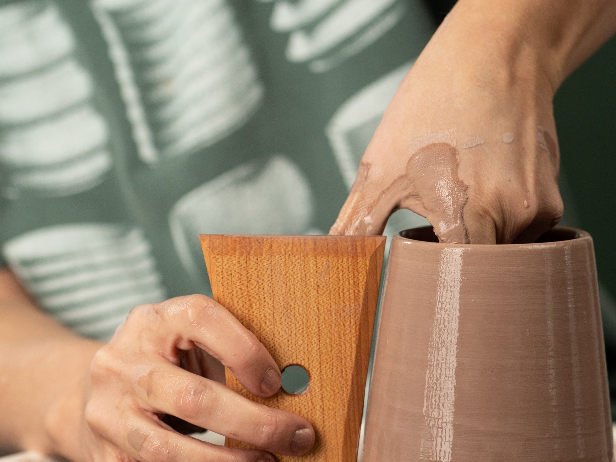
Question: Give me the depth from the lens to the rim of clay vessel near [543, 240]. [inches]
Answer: 24.3 in

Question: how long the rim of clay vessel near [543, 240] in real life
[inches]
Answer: 3.1 in

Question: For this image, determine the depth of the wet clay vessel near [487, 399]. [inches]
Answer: 21.5 in

